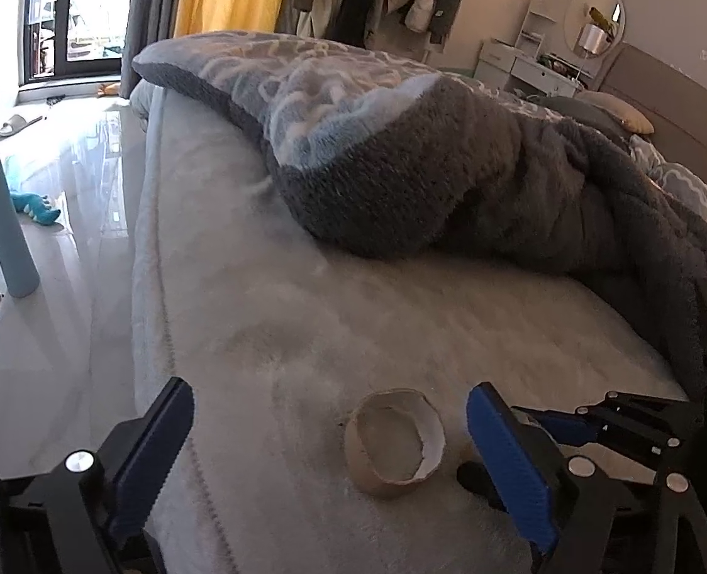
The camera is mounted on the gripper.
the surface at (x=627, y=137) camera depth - 1224 mm
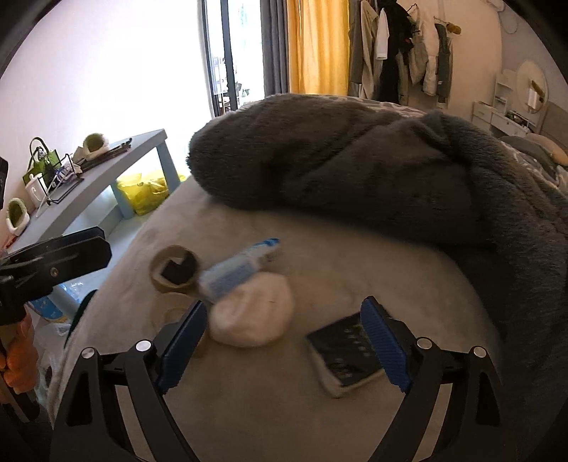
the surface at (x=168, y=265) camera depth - 183 mm
